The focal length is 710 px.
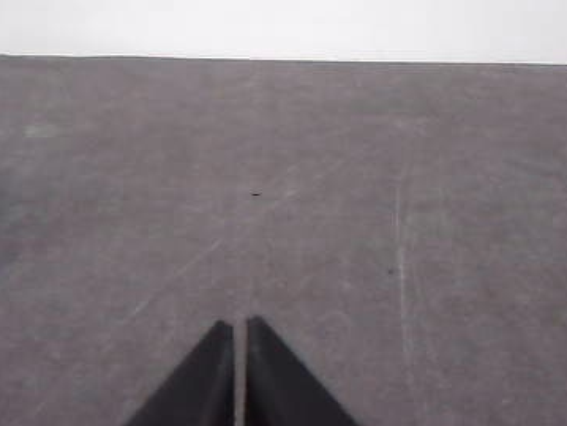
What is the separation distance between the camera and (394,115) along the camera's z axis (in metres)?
0.606

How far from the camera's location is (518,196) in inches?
19.20

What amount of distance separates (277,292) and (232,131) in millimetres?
212

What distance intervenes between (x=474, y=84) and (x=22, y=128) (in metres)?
0.414

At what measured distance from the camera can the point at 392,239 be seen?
0.431 m

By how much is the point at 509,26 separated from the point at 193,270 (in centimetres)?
48.3

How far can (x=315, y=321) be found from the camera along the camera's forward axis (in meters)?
0.359

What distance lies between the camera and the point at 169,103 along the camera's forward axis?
0.603 metres

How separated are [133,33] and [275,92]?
0.172m

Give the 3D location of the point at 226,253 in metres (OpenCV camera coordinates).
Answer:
(-0.032, 0.023, 0.407)

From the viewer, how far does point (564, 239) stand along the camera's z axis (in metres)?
0.443

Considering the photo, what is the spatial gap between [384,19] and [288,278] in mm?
407

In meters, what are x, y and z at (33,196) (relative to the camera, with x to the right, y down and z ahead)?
(-0.161, -0.011, 0.451)

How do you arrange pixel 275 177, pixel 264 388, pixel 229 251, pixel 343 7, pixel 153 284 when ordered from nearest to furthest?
1. pixel 264 388
2. pixel 153 284
3. pixel 229 251
4. pixel 275 177
5. pixel 343 7

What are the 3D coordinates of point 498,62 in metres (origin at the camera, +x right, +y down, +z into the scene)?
(0.220, -0.155, 0.743)

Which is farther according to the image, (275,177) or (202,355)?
(275,177)

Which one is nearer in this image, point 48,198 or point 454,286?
point 454,286

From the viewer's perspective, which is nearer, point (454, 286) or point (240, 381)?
point (240, 381)

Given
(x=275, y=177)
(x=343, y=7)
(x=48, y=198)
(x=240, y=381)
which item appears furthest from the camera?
(x=343, y=7)

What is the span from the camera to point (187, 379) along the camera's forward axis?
0.102 m

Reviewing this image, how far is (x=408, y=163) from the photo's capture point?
20.64 inches

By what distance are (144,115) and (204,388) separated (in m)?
0.502

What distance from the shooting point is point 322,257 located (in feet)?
1.339
